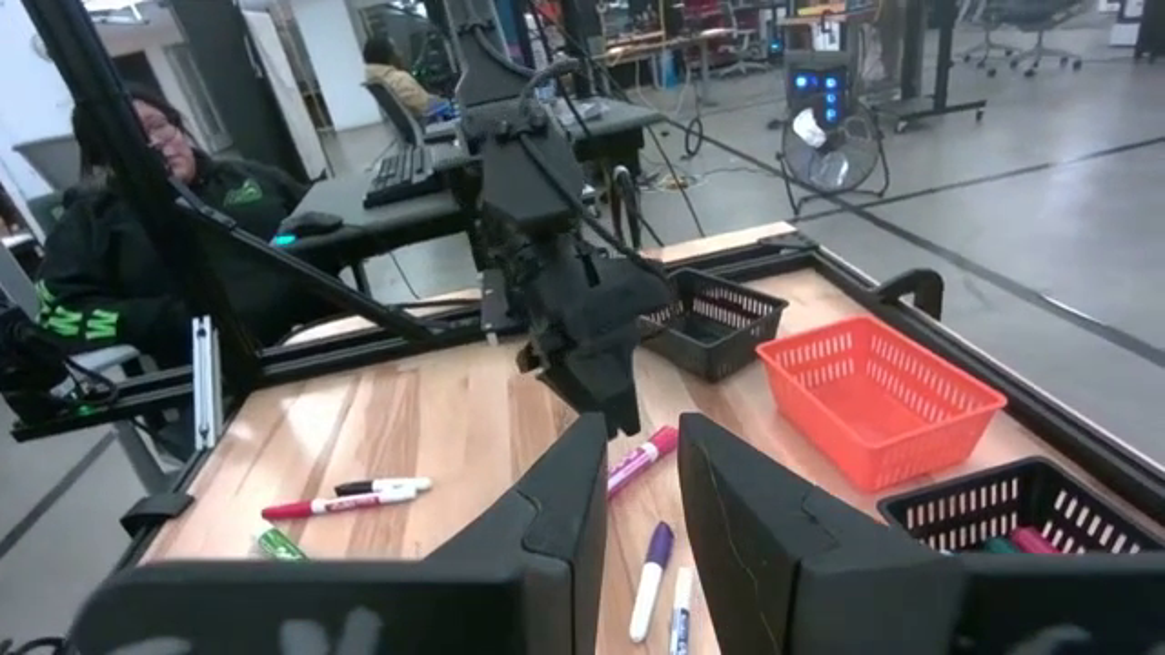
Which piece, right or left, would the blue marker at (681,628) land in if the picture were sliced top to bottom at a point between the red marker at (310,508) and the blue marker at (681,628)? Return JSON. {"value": "right"}
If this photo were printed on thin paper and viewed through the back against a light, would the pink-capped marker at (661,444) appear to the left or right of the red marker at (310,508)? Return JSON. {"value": "left"}
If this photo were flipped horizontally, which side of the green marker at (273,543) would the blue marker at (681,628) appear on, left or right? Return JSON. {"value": "left"}
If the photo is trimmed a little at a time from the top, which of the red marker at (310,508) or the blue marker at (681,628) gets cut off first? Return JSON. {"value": "the red marker"}
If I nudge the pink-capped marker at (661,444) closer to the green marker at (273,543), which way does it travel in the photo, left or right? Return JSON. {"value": "left"}
